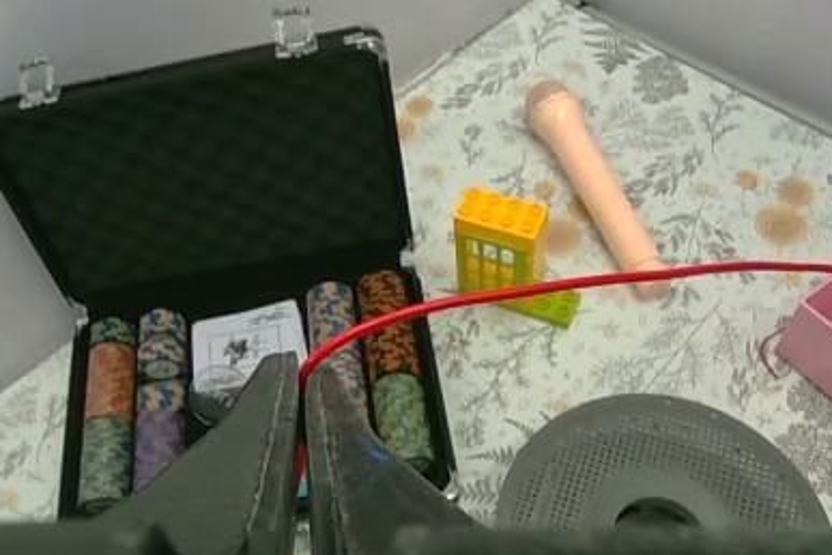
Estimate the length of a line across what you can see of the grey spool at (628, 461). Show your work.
True size ≈ 17.0 cm
Endpoints: (514, 461), (787, 461)
Size in the image = 787 - 514 = 273 px
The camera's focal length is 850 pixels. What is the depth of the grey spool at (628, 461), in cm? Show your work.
Depth = focal length · true size / size in the image = 850 · 17.0 / 273 = 52.9 cm
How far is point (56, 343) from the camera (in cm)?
77.2
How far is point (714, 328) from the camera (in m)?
0.662
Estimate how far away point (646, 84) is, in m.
0.820
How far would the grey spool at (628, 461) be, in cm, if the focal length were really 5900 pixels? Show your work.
Depth = focal length · true size / size in the image = 5900 · 17.0 / 273 = 367.4 cm
